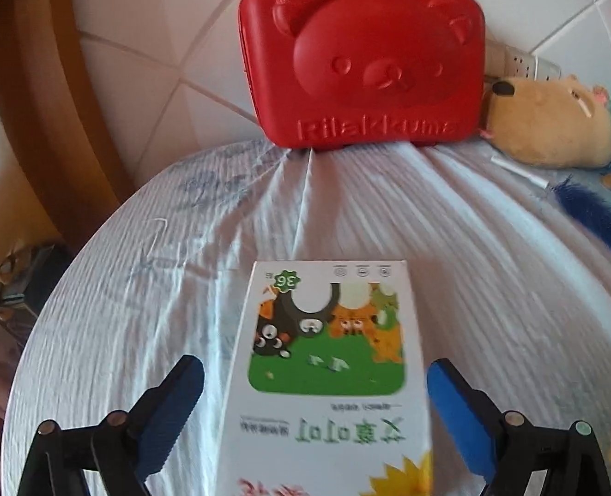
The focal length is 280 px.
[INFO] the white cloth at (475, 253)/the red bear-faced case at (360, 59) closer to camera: the white cloth
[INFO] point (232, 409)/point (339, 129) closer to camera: point (232, 409)
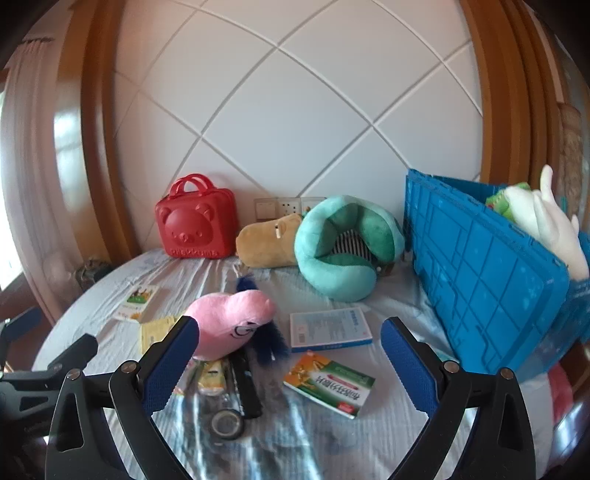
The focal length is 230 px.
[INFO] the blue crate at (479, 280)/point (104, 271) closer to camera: the blue crate at (479, 280)
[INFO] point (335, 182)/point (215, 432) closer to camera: point (215, 432)
